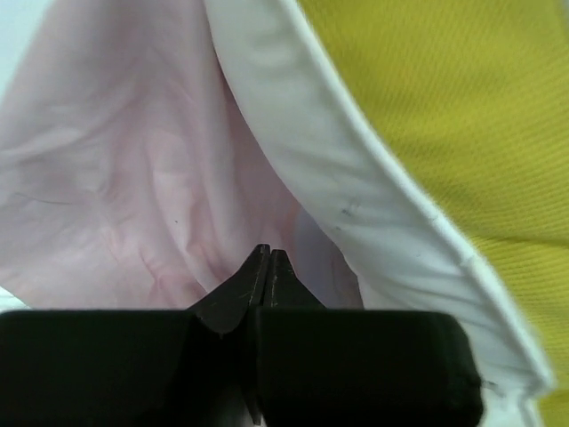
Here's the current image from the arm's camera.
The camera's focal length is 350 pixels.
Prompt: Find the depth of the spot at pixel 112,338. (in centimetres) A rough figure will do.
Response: About 3 centimetres from the camera.

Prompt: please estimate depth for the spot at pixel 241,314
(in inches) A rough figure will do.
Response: Looks like 3 inches.

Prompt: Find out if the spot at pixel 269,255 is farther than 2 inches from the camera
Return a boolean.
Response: True

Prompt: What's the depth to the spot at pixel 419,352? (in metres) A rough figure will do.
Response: 0.03 metres, roughly.

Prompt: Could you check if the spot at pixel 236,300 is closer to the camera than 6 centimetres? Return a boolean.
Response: False

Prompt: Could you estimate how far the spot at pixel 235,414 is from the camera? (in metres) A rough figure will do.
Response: Roughly 0.07 metres from the viewpoint.

